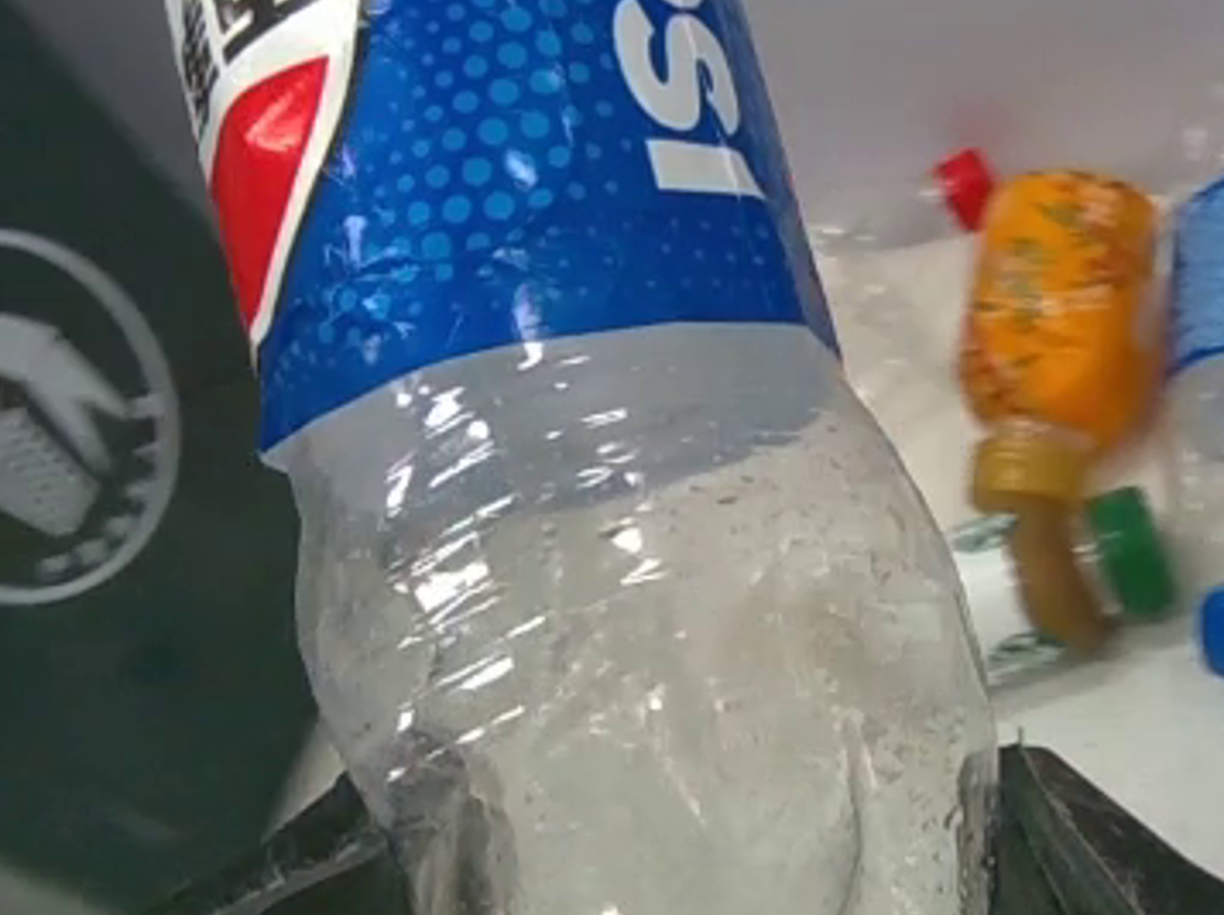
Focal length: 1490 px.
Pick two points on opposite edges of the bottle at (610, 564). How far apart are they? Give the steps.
Actual size ≈ 5.1 cm
Edge pixels: (301, 647), (911, 484)
Apparent size = √((911 - 301)² + (647 - 484)²) = 631 px
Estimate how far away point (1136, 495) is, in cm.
46.1
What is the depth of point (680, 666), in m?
0.109
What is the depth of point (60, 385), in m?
0.535
